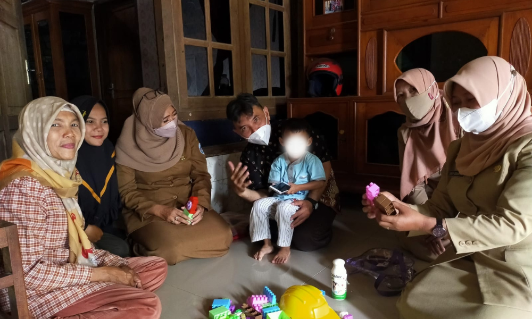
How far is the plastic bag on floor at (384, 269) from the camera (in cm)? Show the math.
Edges: (347, 271), (415, 271)
True size ≈ 36.5 cm
Apparent size = 415 − 347 = 68 px
Focal length ≈ 370 px
Depth = focal length × true size / apparent size = 370 × 36.5 / 68 = 198.6 cm
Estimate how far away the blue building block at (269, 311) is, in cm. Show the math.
Edges: (262, 314), (280, 310)
True size ≈ 7.8 cm
Apparent size = √((280 − 262)² + (314 − 310)²) = 18 px
Depth = focal length × true size / apparent size = 370 × 7.8 / 18 = 160.3 cm
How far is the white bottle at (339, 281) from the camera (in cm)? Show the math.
Edges: (339, 258), (339, 300)
True size ≈ 19.7 cm
Apparent size = 300 − 258 = 42 px
Depth = focal length × true size / apparent size = 370 × 19.7 / 42 = 173.5 cm
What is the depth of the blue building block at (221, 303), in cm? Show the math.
Edges: (211, 304), (231, 303)
True size ≈ 8.8 cm
Apparent size = √((231 − 211)² + (304 − 303)²) = 20 px
Depth = focal length × true size / apparent size = 370 × 8.8 / 20 = 162.8 cm
